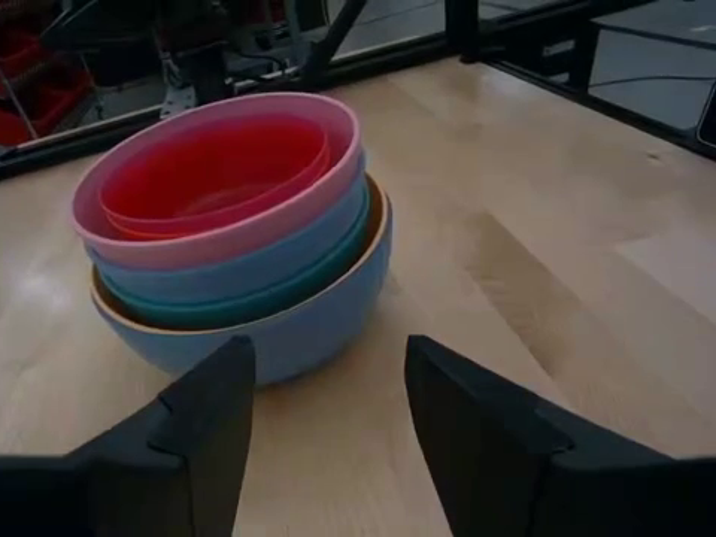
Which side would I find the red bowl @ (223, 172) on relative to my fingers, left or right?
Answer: Left
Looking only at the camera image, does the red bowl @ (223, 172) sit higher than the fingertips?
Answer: Yes
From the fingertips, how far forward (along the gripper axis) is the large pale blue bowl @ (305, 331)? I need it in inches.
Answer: 3.5 in
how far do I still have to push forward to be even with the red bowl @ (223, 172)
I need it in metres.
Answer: 0.213 m
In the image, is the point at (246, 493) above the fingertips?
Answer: No
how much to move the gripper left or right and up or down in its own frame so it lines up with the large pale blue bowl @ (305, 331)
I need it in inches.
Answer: Left: 0.2 in, down: 1.5 in
